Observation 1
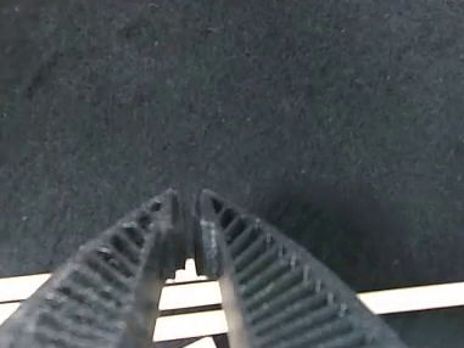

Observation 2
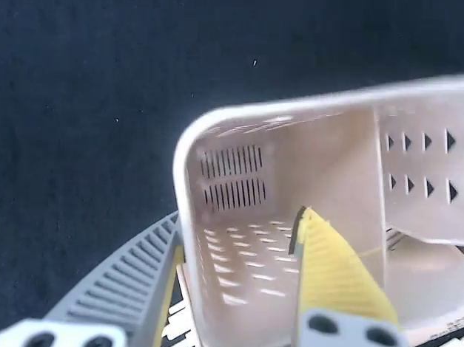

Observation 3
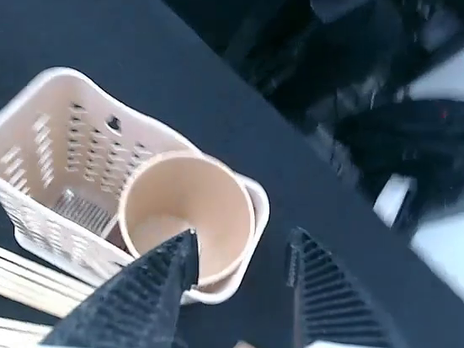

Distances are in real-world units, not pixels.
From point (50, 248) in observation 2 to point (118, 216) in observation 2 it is 55 millimetres.
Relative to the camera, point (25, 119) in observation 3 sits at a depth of 233 millimetres.
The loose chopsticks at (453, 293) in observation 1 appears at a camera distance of 156 millimetres.
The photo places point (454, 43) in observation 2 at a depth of 271 millimetres.
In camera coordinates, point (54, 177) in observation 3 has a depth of 317 millimetres.
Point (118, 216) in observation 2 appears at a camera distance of 253 millimetres.
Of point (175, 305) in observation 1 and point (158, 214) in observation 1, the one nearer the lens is point (158, 214) in observation 1.
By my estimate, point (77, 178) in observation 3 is 336 millimetres from the camera.
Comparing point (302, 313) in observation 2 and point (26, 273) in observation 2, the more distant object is point (26, 273) in observation 2.
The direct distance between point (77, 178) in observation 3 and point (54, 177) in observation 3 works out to 22 millimetres.
